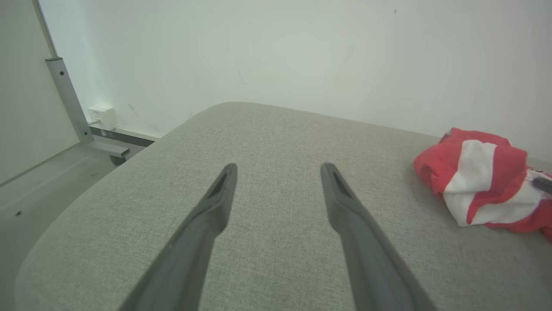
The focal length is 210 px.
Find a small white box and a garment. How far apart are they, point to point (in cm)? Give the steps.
Small white box: pixel (102, 112), depth ≈ 80.2 cm
Garment: pixel (472, 169), depth ≈ 21.6 cm
Difference across the image ≈ 92.0 cm
Depth difference = 80.2 − 21.6 = 58.6 cm
Distance = √(difference across the image² + depth difference²) = √(92.0² + 58.6²) = 109.1 cm
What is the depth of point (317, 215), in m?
0.240
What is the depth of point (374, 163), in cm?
32.2
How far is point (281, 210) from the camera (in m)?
0.243
